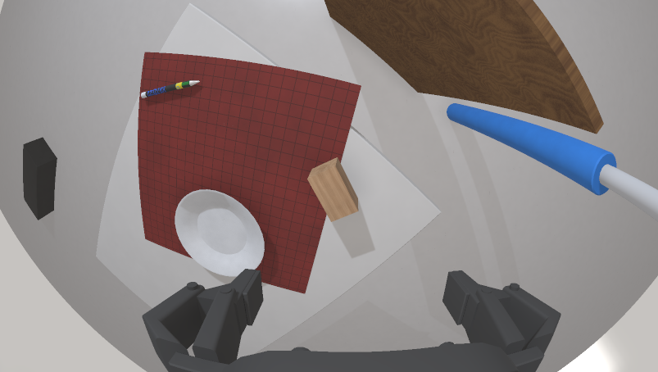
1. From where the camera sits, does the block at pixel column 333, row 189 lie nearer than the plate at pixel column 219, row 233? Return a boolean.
True
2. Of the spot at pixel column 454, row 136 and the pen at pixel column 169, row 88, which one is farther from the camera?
The spot at pixel column 454, row 136
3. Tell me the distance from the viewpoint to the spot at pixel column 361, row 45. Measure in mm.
1096 mm
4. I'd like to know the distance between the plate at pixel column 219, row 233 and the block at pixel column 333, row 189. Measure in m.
0.236 m
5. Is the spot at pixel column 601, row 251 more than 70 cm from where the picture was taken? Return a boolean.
True
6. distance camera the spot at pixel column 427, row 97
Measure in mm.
1154 mm
